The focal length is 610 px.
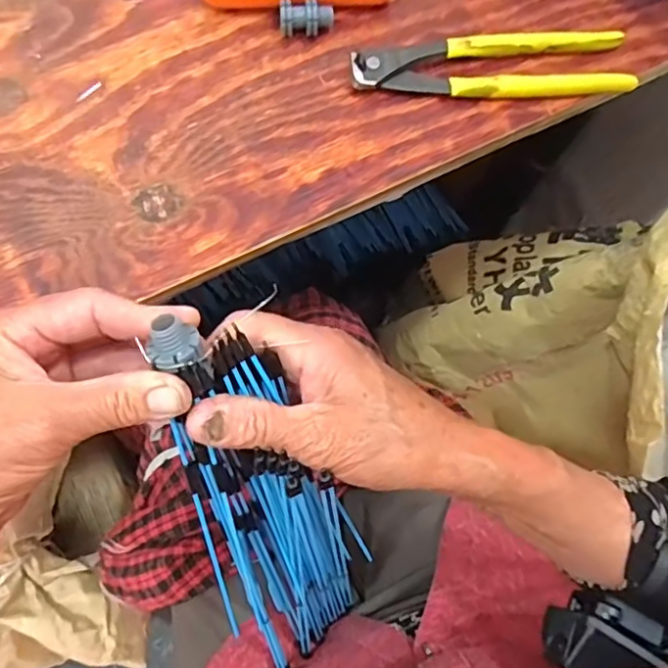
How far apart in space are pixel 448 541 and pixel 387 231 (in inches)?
24.87

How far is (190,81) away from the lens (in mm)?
432

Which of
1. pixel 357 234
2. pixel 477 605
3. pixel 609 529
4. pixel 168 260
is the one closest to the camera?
pixel 609 529

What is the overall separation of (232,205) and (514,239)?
0.588 m

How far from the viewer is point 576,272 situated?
0.658 metres

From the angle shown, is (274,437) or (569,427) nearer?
(274,437)

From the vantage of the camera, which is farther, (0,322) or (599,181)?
(599,181)

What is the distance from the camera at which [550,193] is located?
1.159 m

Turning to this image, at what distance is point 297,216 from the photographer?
15.91 inches

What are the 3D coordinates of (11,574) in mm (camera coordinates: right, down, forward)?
(-383, 286, 706)

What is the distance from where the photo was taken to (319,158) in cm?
42.1

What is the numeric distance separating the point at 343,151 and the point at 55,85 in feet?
0.686

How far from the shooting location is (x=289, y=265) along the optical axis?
1.007 metres

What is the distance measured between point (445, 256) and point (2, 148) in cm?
68.4

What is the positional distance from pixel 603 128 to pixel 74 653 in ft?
3.599

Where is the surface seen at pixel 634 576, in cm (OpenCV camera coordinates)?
(14.7, 11.9, 30.2)

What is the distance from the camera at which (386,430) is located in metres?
0.267

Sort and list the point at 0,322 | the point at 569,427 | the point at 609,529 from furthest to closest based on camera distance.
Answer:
1. the point at 569,427
2. the point at 609,529
3. the point at 0,322

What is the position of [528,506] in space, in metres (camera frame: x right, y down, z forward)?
(0.091, 0.081, 0.287)

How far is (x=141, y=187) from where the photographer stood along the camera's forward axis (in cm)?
40.4

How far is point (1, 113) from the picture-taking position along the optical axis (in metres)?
0.414

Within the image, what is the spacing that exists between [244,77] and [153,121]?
73 mm

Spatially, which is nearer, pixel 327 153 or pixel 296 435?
pixel 296 435
